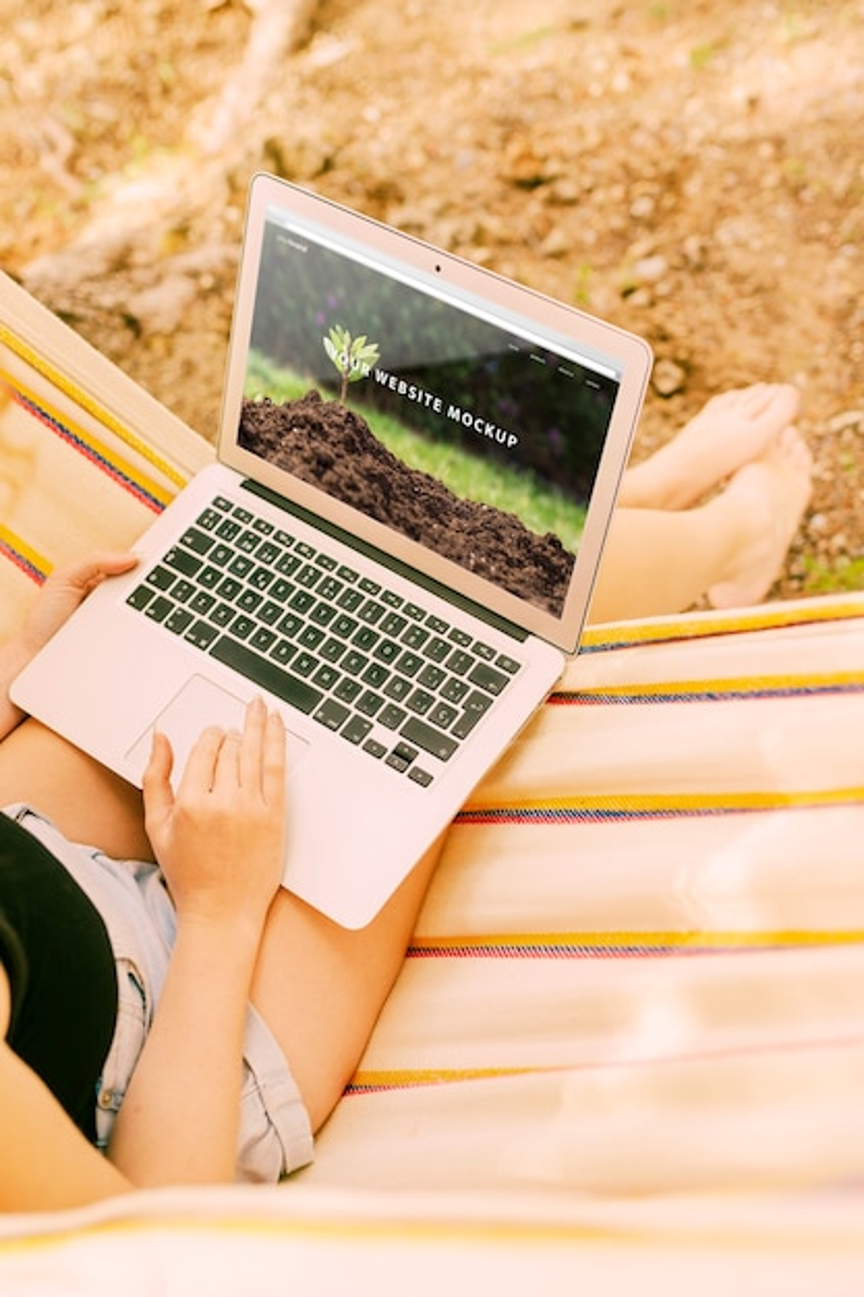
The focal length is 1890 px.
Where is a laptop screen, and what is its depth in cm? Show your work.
Location: (425, 411)
Edge pixels: (255, 291), (583, 527)
Span in pixels = √((583 − 255)² + (527 − 291)²) = 404 px
Physical span ≈ 28.7 cm
Distance from the camera = focal length × physical span ÷ span in pixels = 1890 × 28.7 ÷ 404 = 134.3 cm
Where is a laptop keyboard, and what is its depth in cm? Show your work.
Location: (326, 639)
Edge pixels: (164, 556), (479, 717)
Span in pixels = √((479 − 164)² + (717 − 556)²) = 354 px
Physical span ≈ 26.1 cm
Distance from the camera = focal length × physical span ÷ span in pixels = 1890 × 26.1 ÷ 354 = 139.3 cm
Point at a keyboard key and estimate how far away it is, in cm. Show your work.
Location: (266, 674)
Edge pixels: (216, 643), (318, 703)
Span in pixels = √((318 − 216)² + (703 − 643)²) = 118 px
Physical span ≈ 8.7 cm
Distance from the camera = focal length × physical span ÷ span in pixels = 1890 × 8.7 ÷ 118 = 139.3 cm
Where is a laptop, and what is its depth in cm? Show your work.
Location: (367, 541)
Edge pixels: (286, 883), (479, 268)
Span in pixels = √((479 − 286)² + (883 − 268)²) = 645 px
Physical span ≈ 46.6 cm
Distance from the camera = focal length × physical span ÷ span in pixels = 1890 × 46.6 ÷ 645 = 136.5 cm
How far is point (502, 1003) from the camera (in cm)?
130.6
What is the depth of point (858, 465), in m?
1.91
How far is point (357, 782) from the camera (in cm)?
134.0
